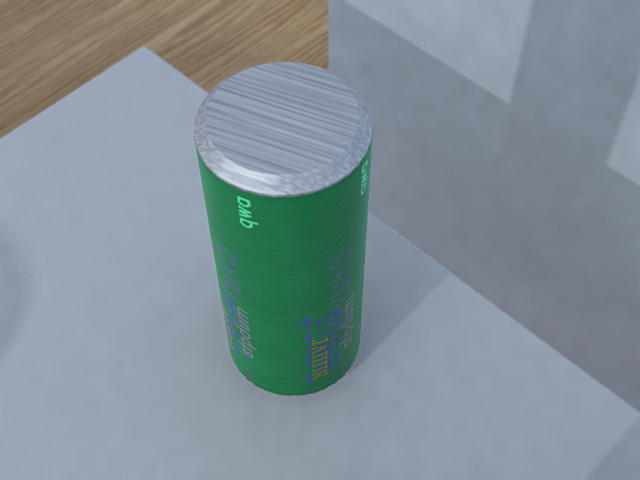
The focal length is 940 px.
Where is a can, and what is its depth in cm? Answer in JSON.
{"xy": [288, 220], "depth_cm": 27.3}
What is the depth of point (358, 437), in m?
0.360
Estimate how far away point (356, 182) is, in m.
0.276
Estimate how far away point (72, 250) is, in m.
0.411
